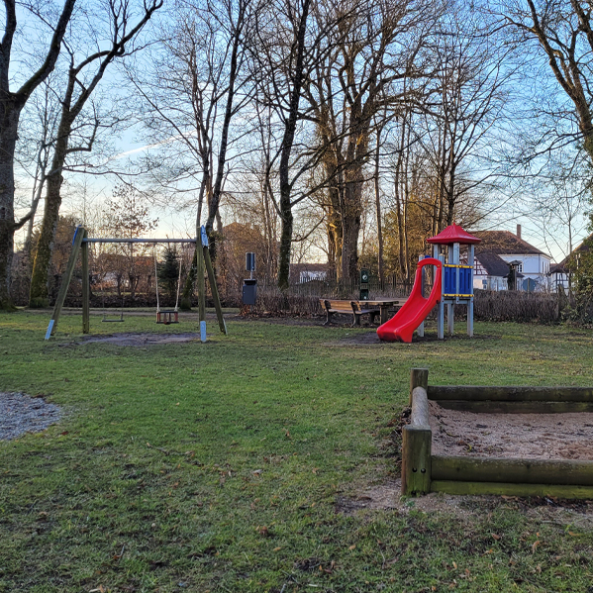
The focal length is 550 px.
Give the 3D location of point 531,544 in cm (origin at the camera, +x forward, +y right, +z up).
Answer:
(264, 113, -120)

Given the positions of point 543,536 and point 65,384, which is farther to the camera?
point 65,384

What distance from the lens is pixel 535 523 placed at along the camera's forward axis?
284 centimetres

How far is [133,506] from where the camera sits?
10.4ft

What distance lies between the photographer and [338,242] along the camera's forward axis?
29.2m

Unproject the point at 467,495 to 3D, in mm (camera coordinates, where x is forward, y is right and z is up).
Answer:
(3129, 981, -1139)

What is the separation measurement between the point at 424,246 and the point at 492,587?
36.2 m

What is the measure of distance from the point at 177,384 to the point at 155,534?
391cm

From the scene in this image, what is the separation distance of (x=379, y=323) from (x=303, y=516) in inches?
554

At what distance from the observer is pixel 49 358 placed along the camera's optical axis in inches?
350

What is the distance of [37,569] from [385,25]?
66.9ft

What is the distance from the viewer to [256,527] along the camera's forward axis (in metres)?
2.89

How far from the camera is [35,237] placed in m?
35.6

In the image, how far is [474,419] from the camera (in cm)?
465

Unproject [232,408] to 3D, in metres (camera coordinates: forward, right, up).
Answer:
(5.48, -0.64, -1.12)

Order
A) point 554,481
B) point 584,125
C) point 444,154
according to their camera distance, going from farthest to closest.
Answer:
point 444,154
point 584,125
point 554,481

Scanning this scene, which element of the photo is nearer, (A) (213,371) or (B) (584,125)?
(A) (213,371)

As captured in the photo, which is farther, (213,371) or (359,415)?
(213,371)

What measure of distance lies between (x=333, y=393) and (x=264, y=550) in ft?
11.8

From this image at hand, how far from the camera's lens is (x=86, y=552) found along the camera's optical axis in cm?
264

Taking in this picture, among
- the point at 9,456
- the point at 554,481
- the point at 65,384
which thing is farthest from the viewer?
the point at 65,384

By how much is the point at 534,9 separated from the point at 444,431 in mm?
17304

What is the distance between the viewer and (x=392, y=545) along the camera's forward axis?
2667 mm
